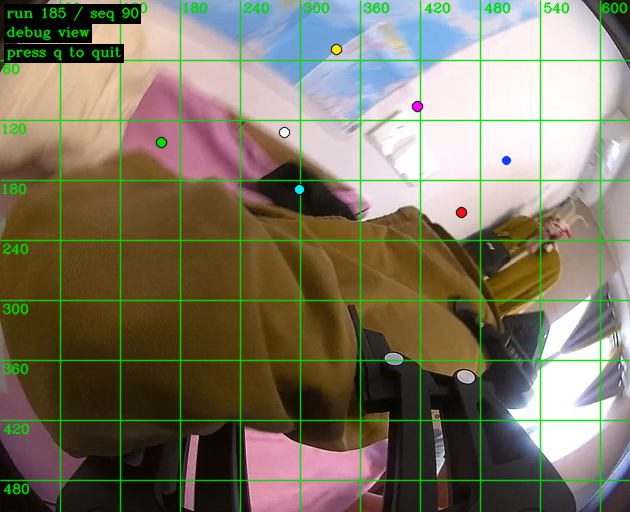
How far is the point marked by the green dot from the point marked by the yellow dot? That's roughly 30.5 cm.
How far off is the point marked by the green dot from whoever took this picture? The camera is 29.3 cm from the point marked by the green dot.
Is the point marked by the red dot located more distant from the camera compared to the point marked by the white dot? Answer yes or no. yes
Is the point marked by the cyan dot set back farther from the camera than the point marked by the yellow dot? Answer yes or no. yes
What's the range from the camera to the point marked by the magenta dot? It's roughly 39.2 cm from the lens.
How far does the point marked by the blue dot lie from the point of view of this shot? That's 56.8 cm.
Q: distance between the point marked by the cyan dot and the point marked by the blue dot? Around 68.7 cm.
